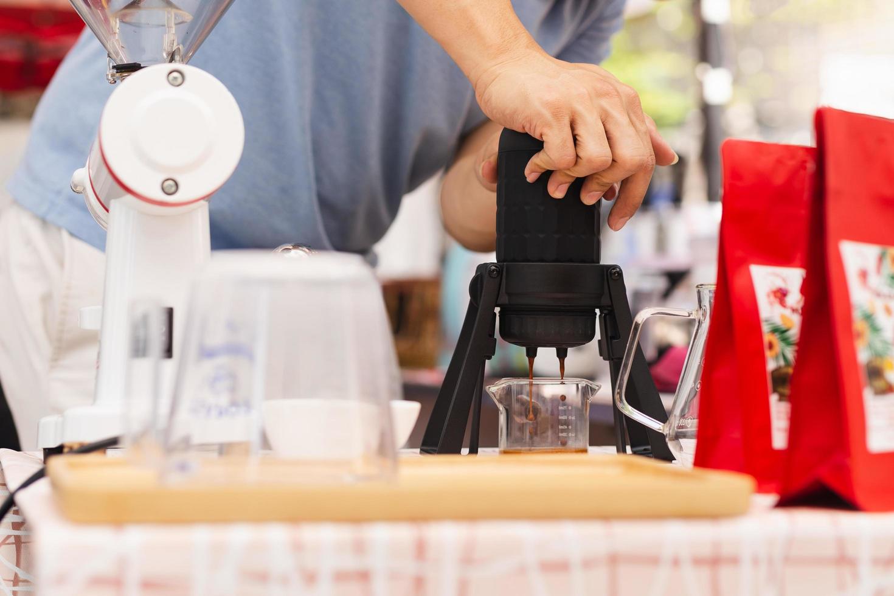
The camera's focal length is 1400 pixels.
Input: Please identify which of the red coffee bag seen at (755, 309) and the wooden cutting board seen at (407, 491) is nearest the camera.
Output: wooden cutting board
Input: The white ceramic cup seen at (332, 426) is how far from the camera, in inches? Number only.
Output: 30.1
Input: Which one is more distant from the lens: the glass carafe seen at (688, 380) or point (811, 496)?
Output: glass carafe seen at (688, 380)
